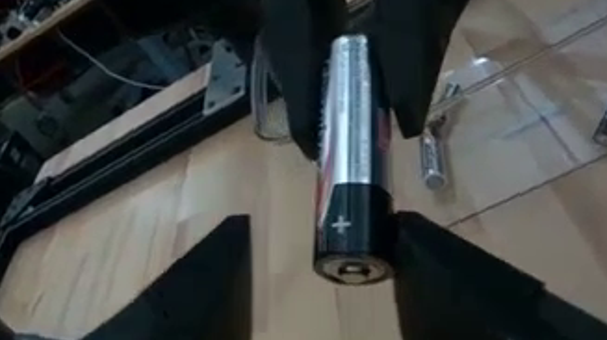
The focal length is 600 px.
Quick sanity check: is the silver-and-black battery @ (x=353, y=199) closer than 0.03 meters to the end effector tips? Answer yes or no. Yes
